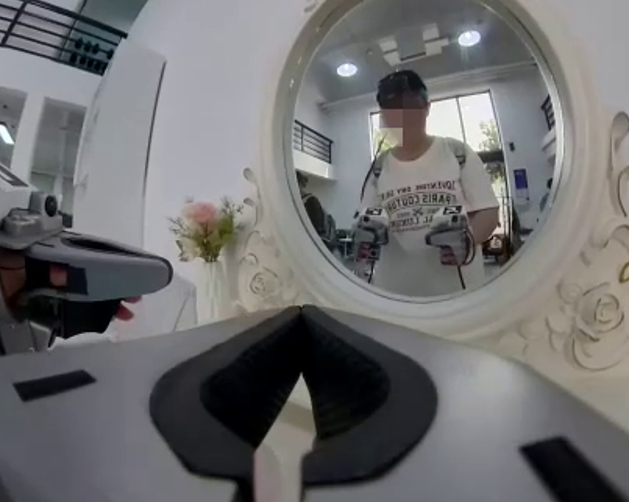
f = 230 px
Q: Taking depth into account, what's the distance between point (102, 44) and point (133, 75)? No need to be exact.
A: 3039 mm.
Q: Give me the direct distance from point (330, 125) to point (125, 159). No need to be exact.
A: 960 mm.
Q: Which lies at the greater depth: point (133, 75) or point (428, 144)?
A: Point (133, 75).
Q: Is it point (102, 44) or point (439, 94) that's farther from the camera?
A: Point (102, 44).
